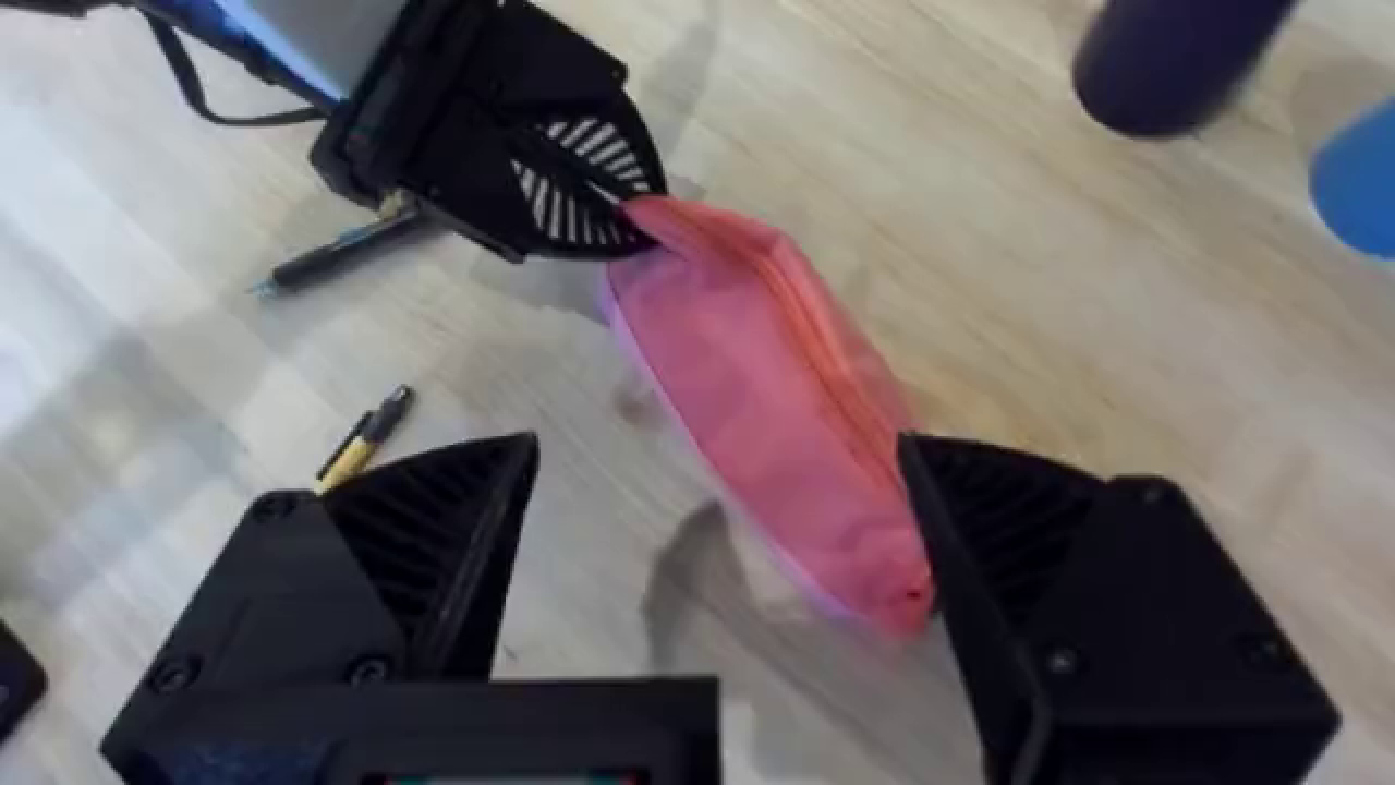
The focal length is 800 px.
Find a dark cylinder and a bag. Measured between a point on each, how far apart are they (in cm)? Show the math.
Dark cylinder: pixel (1169, 51), depth ≈ 34.2 cm
Bag: pixel (772, 380), depth ≈ 32.0 cm
Offset in the image plane ≈ 22.3 cm
Depth offset = 34.2 - 32.0 = 2.2 cm
Distance = √(offset in the image plane² + depth offset²) = √(22.3² + 2.2²) = 22.4 cm
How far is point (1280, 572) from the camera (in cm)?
34.4
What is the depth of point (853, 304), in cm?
39.4
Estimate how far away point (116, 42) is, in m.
0.49
